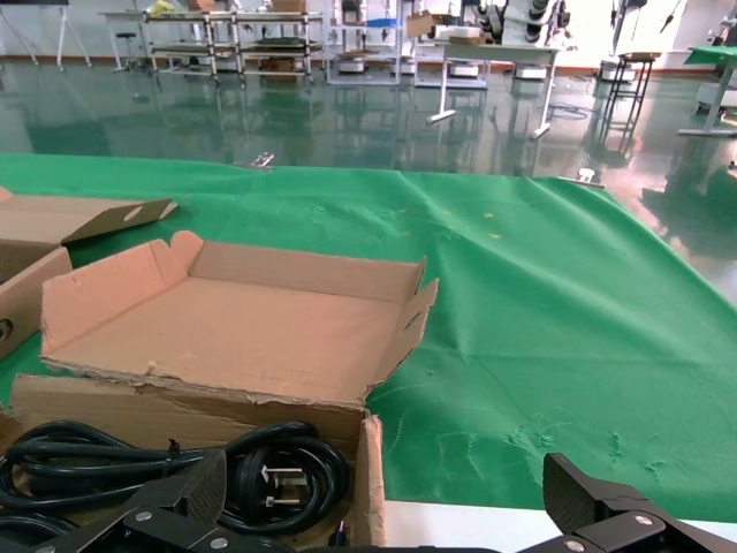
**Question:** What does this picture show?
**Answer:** Open cardboard boxes, one holding a coiled black cable with a plug, sit on a green cloth in front of a gripper, with tables and shelves on a shiny floor in the background.

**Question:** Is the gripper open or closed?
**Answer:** The gripper is open.

**Question:** please estimate depth for the wall at x=371, y=485
In m, please.
**Answer:** Depth: 0.199 m.

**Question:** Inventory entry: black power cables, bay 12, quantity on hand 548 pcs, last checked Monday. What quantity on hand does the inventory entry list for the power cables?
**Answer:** The entry lists 548 pcs on hand.

**Question:** Say the depth of the point at x=340, y=274. In m, please.
**Answer:** 0.437 m.

**Question:** How far does the point at x=329, y=241 lie from the point of view of this shot in m?
**Answer:** About 0.523 m.

**Question:** the depth at the point at x=608, y=381 in m?
**Answer:** Around 0.334 m.

